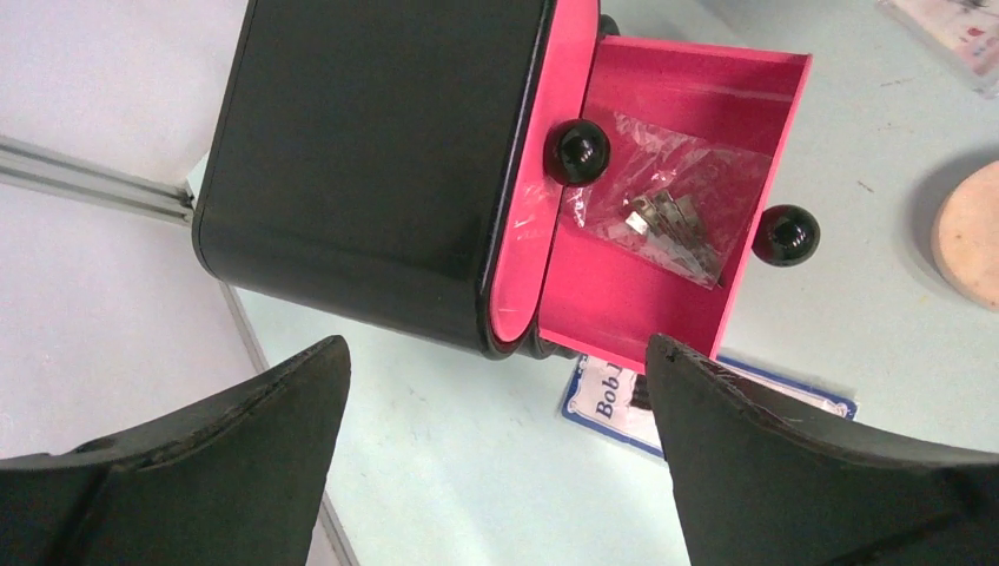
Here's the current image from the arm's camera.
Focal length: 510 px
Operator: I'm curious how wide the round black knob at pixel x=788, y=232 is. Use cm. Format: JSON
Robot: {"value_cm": 2.7}
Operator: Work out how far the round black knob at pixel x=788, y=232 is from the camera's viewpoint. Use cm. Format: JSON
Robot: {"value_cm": 23.8}
